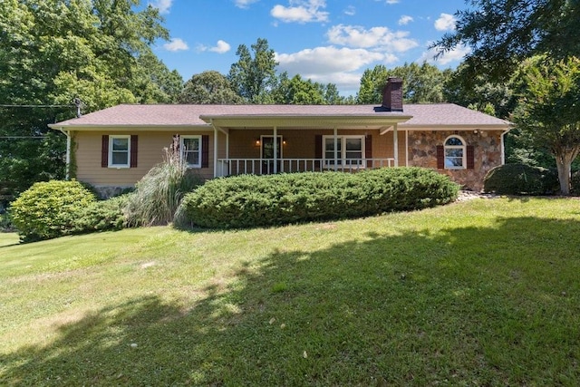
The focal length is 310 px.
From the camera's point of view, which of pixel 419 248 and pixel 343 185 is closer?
pixel 419 248

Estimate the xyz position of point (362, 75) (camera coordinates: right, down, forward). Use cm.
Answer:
(820, -1324, 3472)

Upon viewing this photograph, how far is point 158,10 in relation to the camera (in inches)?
889

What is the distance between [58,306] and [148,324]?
1.62 m

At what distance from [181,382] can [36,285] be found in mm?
3984

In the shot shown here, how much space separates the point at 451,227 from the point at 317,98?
2870 centimetres

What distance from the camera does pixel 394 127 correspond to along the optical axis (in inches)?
416

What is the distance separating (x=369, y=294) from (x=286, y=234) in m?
3.42

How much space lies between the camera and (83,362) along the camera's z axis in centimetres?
266

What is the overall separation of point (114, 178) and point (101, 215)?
3481mm

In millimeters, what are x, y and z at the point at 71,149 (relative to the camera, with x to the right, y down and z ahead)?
(-8670, -1759, 12242)

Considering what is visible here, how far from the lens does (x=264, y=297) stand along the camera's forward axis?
367 centimetres

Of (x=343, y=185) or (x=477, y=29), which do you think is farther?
(x=343, y=185)

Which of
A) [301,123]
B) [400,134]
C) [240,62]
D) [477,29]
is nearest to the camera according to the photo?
[477,29]

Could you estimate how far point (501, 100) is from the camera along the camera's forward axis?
20.9 metres

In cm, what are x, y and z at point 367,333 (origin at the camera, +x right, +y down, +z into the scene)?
(70, 127, 279)

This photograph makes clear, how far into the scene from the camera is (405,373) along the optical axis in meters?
2.32

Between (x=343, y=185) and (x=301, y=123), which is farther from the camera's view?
(x=301, y=123)

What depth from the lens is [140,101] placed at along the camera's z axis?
22484 millimetres

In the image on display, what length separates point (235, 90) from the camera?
37.7 m

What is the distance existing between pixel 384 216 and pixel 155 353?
6.15 m

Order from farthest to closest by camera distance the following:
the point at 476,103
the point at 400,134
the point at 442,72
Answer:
the point at 442,72, the point at 476,103, the point at 400,134

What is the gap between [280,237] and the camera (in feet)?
21.4
